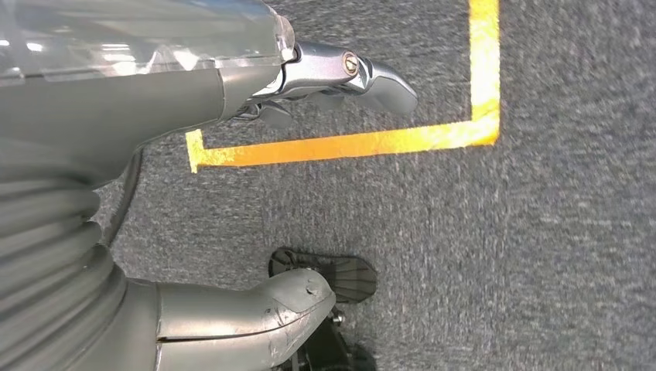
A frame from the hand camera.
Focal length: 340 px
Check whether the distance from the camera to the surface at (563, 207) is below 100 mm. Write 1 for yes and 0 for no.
0
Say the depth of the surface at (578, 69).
About 190 mm.
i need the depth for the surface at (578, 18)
About 185 mm.
